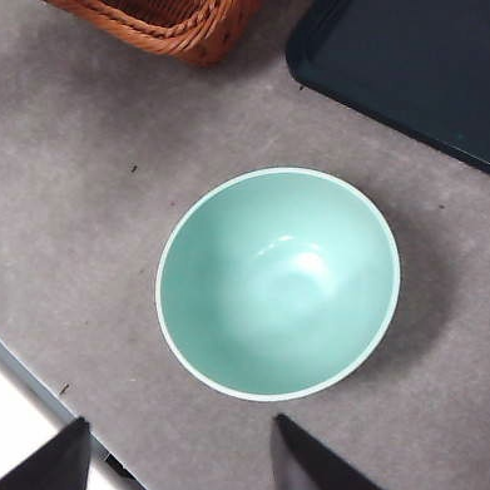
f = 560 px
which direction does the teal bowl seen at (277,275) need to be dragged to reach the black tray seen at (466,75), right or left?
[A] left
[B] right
[B]
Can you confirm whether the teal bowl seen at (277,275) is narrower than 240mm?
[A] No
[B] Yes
[B]
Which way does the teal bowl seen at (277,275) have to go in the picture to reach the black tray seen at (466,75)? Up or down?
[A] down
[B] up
[B]
